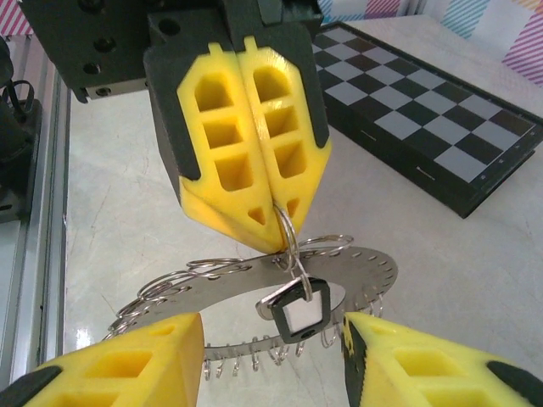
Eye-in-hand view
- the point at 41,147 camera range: 382 millimetres.
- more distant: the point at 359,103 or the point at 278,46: The point at 359,103.
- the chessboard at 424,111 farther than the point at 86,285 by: 122 millimetres.
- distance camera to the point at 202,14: 100 millimetres.
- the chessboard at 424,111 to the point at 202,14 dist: 371 millimetres.
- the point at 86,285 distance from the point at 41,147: 202 millimetres.
